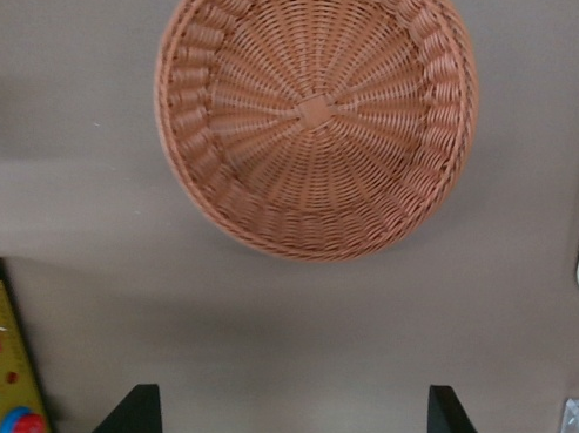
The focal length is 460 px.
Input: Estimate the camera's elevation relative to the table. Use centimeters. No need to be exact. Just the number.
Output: 48
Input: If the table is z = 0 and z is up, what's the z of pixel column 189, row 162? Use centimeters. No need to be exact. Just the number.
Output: 5
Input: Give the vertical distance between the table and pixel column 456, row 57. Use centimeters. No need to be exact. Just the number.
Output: 6
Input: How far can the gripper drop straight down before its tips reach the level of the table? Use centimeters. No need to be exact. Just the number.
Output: 35
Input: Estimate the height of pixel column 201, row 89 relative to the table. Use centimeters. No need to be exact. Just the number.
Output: 2
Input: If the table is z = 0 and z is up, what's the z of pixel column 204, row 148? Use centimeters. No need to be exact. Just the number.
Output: 3
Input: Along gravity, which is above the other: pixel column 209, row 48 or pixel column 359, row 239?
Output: pixel column 359, row 239
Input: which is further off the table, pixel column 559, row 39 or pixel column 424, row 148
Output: pixel column 424, row 148
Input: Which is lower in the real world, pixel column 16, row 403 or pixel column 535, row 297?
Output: pixel column 535, row 297
